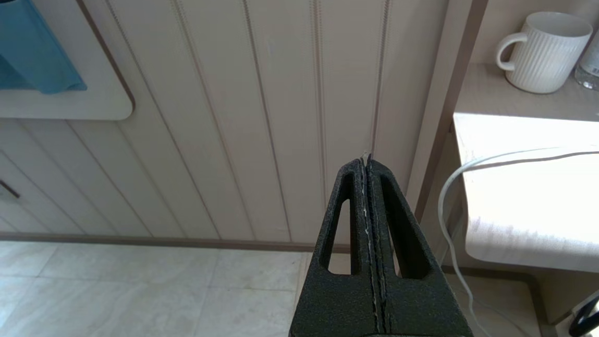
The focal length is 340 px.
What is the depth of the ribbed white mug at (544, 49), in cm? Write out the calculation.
Actual span ≈ 10.3 cm
Opposite edges: (514, 33), (573, 66)
Span in pixels = √((573 − 514)² + (66 − 33)²) = 68 px
Distance = focal length × actual span ÷ span in pixels = 340 × 10.3 ÷ 68 = 51.5 cm
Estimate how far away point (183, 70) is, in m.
0.693
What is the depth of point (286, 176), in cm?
91.4
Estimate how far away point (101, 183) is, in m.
0.996
